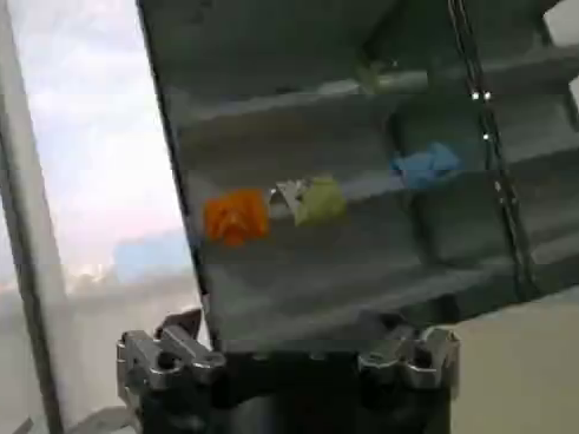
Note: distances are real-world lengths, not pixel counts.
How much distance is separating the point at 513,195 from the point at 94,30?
1779mm

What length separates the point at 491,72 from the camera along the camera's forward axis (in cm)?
146.1

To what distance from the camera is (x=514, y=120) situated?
189.6 cm

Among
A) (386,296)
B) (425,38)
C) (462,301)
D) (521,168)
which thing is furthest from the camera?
(521,168)

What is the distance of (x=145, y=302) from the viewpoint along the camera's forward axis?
160.2 centimetres

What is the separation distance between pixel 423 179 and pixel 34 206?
153.0cm

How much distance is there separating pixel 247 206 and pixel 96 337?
0.96 m

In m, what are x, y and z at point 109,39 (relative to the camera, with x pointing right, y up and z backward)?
(-0.805, 0.791, -1.674)

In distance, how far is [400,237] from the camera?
1668mm

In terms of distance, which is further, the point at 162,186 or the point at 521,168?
the point at 521,168

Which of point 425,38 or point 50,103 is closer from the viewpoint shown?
point 425,38

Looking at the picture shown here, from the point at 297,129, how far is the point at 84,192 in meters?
0.94

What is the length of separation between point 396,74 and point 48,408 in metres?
1.85

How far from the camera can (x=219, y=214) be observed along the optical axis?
3.692ft

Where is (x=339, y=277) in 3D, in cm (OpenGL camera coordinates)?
(19.5, -24.5, -158.7)

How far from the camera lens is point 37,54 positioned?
5.258ft

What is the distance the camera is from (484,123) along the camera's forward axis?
125.2 cm

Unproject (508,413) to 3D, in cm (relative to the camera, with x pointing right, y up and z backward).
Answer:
(21.2, -19.1, -39.2)

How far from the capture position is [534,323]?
2.009ft

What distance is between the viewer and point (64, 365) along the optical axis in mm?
1525

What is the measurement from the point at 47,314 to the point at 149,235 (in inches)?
20.75

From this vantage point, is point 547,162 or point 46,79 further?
point 547,162

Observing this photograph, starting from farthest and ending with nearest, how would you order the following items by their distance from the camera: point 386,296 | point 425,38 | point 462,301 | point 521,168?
point 521,168
point 462,301
point 425,38
point 386,296
